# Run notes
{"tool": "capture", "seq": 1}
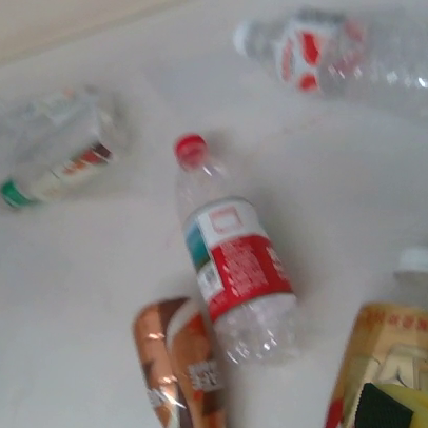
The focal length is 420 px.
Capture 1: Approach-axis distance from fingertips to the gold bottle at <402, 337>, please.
120 mm
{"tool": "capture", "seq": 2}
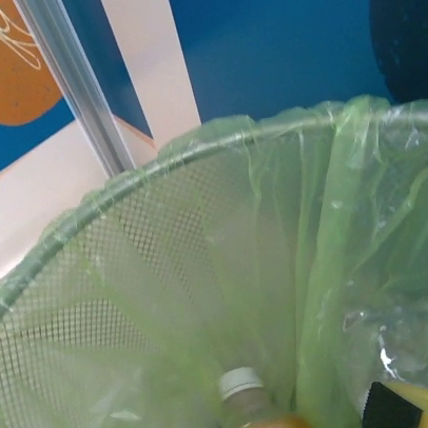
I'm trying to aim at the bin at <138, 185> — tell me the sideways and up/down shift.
left by 11 mm and up by 16 mm
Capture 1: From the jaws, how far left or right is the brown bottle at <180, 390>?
right by 14 mm
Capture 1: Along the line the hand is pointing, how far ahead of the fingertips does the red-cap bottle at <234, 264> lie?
205 mm
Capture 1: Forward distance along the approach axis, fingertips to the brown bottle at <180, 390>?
154 mm
